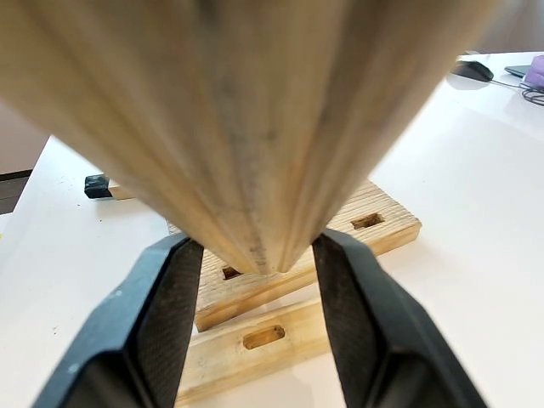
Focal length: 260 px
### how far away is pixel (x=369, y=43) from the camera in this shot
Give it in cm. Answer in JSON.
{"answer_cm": 4.0}

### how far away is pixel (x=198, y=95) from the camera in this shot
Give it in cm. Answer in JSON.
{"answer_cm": 4.4}

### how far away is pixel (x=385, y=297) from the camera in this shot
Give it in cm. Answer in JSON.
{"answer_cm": 6.2}

